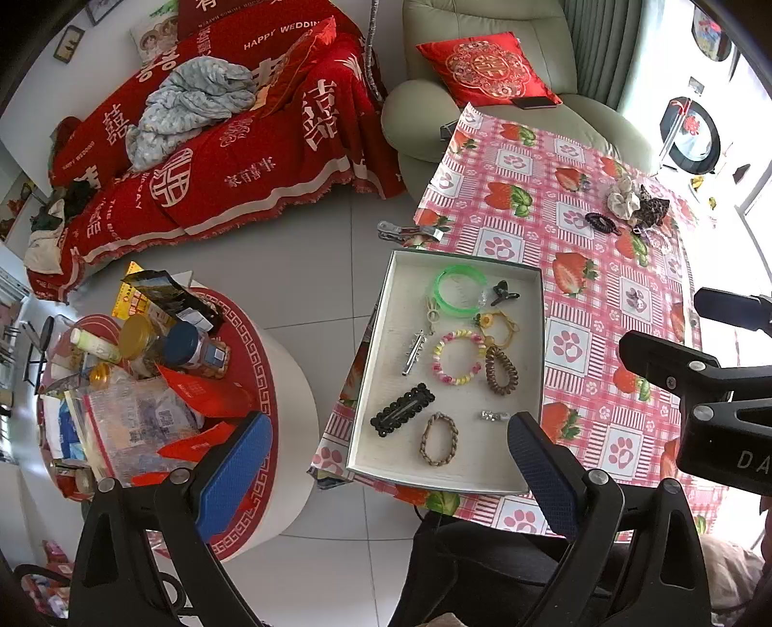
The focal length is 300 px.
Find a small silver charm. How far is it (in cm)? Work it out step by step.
Position in the image: (419, 340)
Edges: (403, 375), (423, 331)
Span in pixels = sqrt((423 - 403)^2 + (375 - 331)^2) = 48 px
True span: about 6.2 cm
Depth = focal length * true span / span in pixels = 300 * 6.2 / 48 = 38.8 cm
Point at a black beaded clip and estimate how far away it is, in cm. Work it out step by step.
Position in the image: (395, 414)
Edges: (375, 428), (429, 391)
Span in pixels = sqrt((429 - 375)^2 + (428 - 391)^2) = 65 px
True span: about 7.9 cm
Depth = focal length * true span / span in pixels = 300 * 7.9 / 65 = 36.5 cm
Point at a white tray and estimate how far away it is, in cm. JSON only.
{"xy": [481, 467], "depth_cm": 31.3}
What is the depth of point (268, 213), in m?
1.11
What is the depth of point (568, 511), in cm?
6.1
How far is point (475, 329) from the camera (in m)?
0.38
